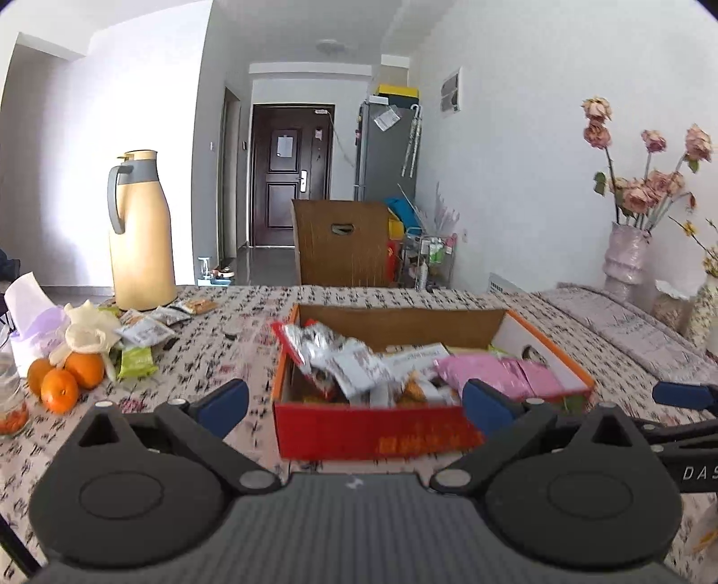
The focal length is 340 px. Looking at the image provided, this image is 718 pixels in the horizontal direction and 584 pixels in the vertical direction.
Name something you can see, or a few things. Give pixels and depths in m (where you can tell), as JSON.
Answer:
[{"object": "yellow thermos jug", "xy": [141, 233], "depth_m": 0.531}, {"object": "tissue pack", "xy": [31, 319]}]

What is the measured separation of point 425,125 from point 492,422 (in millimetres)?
3163

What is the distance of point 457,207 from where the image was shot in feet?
7.15

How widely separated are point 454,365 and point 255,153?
486.9 cm

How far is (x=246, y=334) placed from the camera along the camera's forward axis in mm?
518

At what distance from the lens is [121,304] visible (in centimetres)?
55.6

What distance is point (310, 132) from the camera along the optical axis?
14.488 feet

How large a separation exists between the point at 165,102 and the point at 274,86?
240.9 centimetres

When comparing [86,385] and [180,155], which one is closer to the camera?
[86,385]

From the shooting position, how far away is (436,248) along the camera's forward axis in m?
2.09

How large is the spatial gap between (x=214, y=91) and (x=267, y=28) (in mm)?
962

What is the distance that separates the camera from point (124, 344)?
0.39m

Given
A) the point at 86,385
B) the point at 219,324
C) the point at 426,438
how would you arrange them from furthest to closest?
the point at 219,324
the point at 86,385
the point at 426,438

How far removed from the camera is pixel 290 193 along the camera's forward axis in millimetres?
4668

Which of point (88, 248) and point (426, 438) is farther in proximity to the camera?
point (88, 248)

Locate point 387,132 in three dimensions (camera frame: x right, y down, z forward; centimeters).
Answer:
(29.2, -158.8, 290.7)

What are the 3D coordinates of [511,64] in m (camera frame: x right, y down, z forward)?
(0.808, -1.224, 1.293)

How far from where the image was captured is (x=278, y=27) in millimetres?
2592
